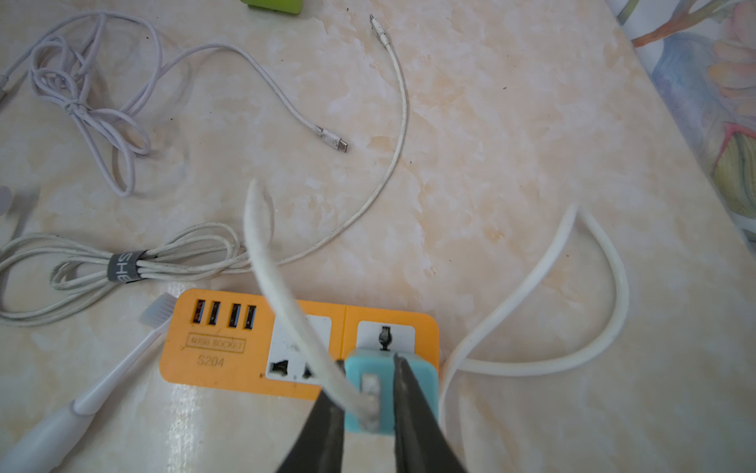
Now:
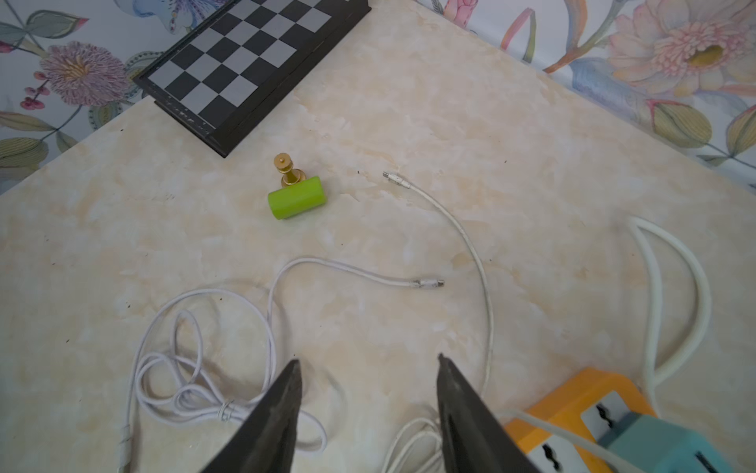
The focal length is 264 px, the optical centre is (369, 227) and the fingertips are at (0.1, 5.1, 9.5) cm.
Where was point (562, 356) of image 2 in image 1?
[410, 287]
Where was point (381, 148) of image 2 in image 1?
[388, 3]
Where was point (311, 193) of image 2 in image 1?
out of view
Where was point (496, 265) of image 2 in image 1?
[413, 170]
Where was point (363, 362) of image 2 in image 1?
[223, 163]
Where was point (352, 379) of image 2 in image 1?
[202, 170]
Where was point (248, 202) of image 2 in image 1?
out of view
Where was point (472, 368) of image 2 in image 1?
[314, 235]
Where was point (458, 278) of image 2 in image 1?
[365, 156]
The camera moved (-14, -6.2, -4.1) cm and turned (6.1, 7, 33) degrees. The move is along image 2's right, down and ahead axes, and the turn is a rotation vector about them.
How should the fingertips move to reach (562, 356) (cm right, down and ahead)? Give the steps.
In image 1: (410, 287)
Lens distortion: small
With the camera's turn undone = (410, 287) rotated by (-6.1, -7, -33) degrees = (414, 291)
Disparity in x = 414 − 562 = -148 px
Pixels from centre = 414 − 369 = 45 px
Depth = (focal length × move right − pixels from centre × move ahead) / disparity = (264 × (-14) − 45 × (-4.1)) / (-148) = (-3696 − (-184.5)) / (-148) = -3511.5 / (-148) = 23.7 cm
Right of the camera ≈ 17.4 cm
Down from the camera ≈ 10.9 cm
Offset = (right, down, depth) − fingertips = (17.4, 10.9, 23.7) − (0.1, 5.1, 9.5) = (17.3, 5.8, 14.2) cm
Is that point where the fingertips would close? no
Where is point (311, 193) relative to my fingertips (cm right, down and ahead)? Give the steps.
In image 1: out of view, so can't triangulate
Depth by eye ≈ 27.9 cm
Right of the camera ≈ -6.1 cm
Down from the camera ≈ -3.3 cm
Offset = (right, down, depth) − fingertips = (-6.1, -3.3, 27.9) − (0.1, 5.1, 9.5) = (-6.2, -8.4, 18.4) cm
Is that point where the fingertips would close? no
